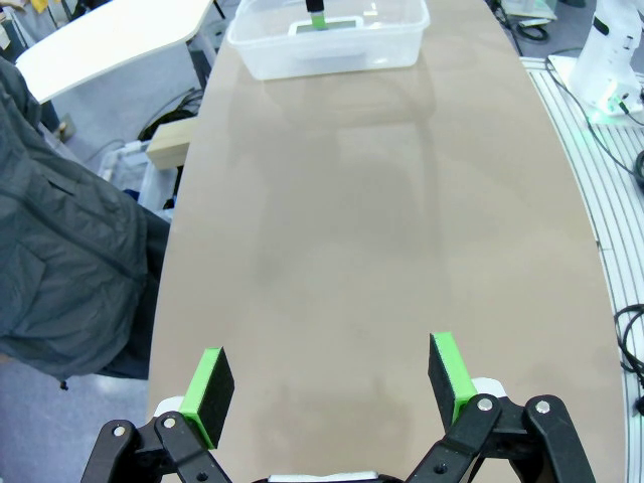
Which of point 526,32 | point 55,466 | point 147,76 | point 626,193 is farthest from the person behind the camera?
point 147,76

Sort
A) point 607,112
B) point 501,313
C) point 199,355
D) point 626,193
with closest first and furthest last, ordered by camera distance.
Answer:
point 501,313 < point 199,355 < point 626,193 < point 607,112

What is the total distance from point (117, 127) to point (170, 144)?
0.90 meters

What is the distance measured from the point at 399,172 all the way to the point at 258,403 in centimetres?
34.6

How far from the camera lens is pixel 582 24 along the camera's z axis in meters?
1.88

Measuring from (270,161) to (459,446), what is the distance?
49.1 cm

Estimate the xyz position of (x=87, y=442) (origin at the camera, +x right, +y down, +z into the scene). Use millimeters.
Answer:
(-1075, 884, 1236)

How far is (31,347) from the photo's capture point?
41.8 centimetres

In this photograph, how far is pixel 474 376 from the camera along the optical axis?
36.4 centimetres

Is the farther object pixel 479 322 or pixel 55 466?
pixel 55 466

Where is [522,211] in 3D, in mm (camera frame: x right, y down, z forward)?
(263, -47, 435)

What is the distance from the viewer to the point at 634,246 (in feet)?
1.69

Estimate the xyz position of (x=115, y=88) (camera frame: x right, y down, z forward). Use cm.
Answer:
(-155.4, -118.2, 222.5)

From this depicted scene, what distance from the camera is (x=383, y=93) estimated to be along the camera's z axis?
0.55 meters

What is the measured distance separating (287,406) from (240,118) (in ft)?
1.46

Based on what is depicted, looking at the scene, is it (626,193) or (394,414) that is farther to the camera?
(626,193)

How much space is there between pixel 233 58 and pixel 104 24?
0.78 meters

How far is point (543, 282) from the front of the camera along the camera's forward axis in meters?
0.39

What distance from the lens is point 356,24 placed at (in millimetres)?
628

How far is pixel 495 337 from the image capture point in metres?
0.38

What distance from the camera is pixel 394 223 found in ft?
1.49

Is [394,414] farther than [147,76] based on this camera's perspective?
No

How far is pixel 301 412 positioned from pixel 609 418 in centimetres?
37.7
